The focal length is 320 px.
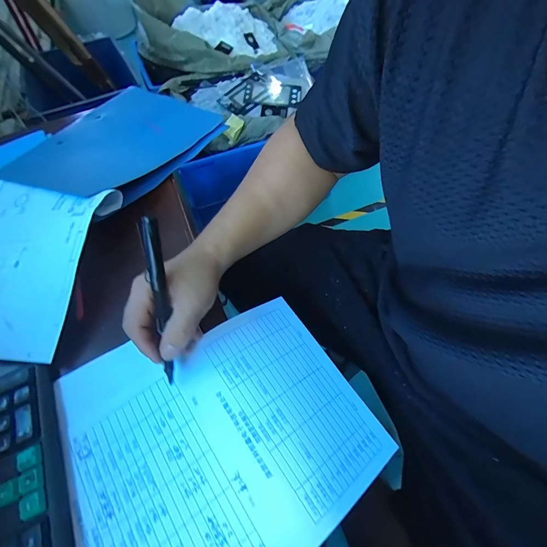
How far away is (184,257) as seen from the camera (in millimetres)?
323

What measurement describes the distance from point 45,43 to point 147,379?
2298 millimetres

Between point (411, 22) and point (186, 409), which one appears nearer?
point (411, 22)

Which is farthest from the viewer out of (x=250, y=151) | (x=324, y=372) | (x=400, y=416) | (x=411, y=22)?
(x=250, y=151)

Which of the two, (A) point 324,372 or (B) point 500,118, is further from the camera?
(A) point 324,372

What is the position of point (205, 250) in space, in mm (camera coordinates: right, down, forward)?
(-70, -24, 328)

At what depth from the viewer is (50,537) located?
254 millimetres

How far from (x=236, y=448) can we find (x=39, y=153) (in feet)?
1.820

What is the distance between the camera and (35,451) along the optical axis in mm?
286

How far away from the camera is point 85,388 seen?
32.8 cm

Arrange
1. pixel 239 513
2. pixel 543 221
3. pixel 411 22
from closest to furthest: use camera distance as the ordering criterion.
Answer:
pixel 543 221
pixel 411 22
pixel 239 513

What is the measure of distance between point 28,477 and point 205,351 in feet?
0.589

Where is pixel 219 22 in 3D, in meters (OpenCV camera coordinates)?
(-0.213, -0.992, 1.247)

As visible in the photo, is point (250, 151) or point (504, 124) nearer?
point (504, 124)

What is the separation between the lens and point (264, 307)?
1.277 ft

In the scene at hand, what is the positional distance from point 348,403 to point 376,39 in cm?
33.0

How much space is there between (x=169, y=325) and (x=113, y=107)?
49.6 cm

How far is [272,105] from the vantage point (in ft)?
3.511

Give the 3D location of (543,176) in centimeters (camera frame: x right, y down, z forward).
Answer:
(14.0, -5.0, 16.3)

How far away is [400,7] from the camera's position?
19.5 centimetres

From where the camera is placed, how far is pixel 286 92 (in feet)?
3.582

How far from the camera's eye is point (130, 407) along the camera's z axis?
0.316m

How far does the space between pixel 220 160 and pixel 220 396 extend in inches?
33.31
